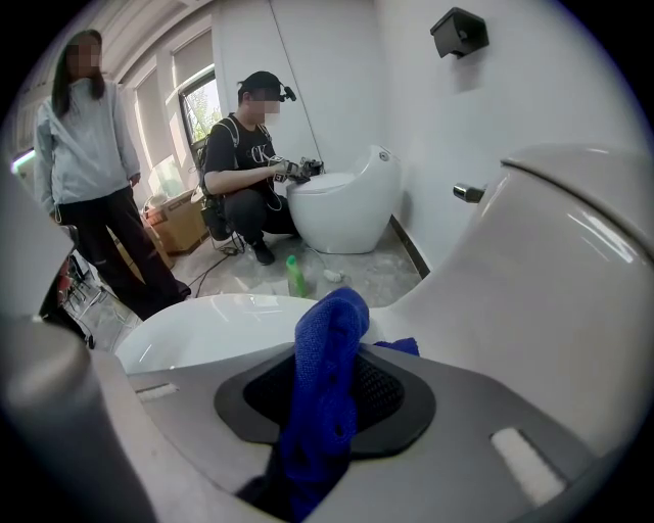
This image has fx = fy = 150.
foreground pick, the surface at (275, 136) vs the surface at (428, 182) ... surface at (428, 182)
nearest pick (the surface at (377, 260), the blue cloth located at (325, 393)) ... blue cloth located at (325, 393)
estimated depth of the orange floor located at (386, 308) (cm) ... orange floor not visible
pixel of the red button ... red button not found
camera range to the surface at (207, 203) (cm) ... 84.3
